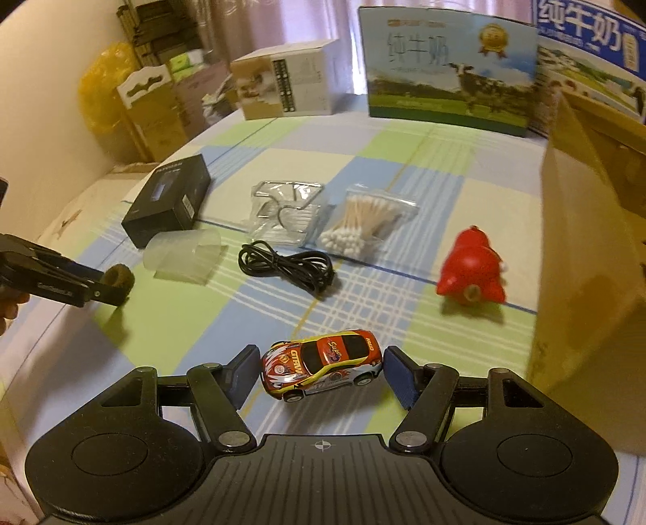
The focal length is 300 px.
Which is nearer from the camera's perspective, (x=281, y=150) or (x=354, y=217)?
(x=354, y=217)

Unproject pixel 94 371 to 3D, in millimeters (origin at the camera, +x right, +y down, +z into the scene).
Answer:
(-212, 86, 213)

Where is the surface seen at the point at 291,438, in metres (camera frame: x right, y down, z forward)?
(-0.007, 0.034, 0.058)

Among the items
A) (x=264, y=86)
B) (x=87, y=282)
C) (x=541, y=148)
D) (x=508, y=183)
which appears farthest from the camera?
(x=264, y=86)

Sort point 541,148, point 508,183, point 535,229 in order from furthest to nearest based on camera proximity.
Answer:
point 541,148 > point 508,183 > point 535,229

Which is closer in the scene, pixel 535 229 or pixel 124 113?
pixel 535 229

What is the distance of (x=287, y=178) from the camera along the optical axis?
361 mm

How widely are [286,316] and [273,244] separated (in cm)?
8.6

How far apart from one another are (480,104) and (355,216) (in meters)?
0.327

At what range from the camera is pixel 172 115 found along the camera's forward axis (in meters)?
0.949

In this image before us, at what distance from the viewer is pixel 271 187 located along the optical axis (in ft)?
0.989

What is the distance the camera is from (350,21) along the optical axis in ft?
3.284

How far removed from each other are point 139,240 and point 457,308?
0.342 metres

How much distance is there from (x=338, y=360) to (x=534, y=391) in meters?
0.082

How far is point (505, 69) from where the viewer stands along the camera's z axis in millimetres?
303

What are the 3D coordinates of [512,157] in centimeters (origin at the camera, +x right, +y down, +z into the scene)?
(26.9, -17.3, 34.1)

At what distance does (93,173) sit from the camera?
4.108 ft

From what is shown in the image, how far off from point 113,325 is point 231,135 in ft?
1.318

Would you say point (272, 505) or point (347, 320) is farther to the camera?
point (347, 320)

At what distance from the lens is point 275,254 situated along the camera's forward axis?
0.837 feet

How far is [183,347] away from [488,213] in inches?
12.37

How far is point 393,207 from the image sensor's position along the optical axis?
0.275 meters

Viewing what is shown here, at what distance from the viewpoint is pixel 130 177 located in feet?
3.825
